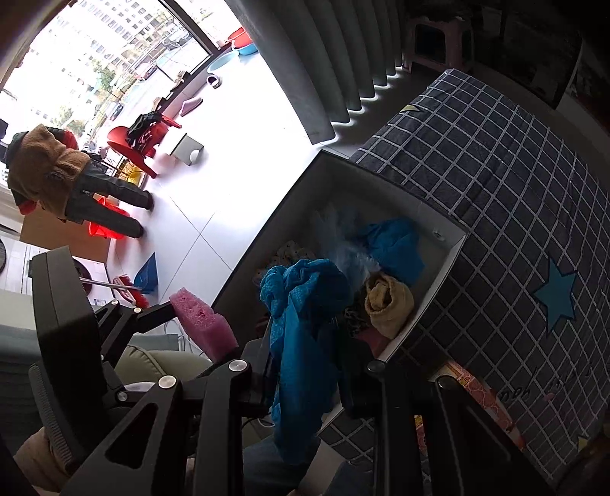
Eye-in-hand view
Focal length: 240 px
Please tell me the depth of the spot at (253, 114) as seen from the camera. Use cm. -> 123.5 cm
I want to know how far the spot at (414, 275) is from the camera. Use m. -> 0.258 m
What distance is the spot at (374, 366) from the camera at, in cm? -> 7.7 cm
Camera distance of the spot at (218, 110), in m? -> 1.378 m
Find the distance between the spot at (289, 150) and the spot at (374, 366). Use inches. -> 46.1 in
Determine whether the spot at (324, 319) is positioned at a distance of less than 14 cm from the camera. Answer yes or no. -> Yes
